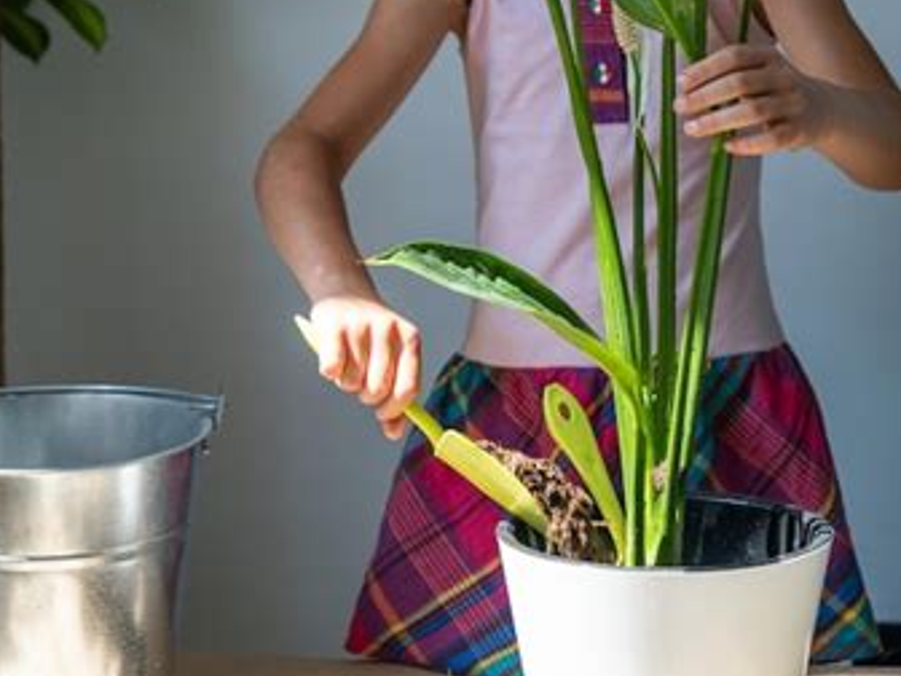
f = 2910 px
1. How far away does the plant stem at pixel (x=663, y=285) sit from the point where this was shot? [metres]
1.70
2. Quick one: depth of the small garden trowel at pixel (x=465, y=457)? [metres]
1.73
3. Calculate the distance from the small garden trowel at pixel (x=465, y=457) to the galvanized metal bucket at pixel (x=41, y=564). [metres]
0.29
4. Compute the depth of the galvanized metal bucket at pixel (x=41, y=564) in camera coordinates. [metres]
1.83
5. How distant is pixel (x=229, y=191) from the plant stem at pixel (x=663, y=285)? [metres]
1.05
